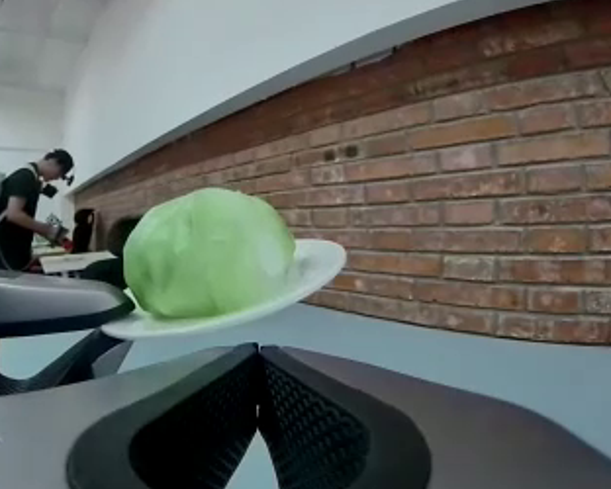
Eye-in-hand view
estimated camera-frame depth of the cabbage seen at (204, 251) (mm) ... 134
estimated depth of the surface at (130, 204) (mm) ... 1828
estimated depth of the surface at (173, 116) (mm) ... 1071
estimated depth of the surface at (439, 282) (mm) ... 657
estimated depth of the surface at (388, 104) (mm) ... 668
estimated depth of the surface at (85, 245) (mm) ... 2470
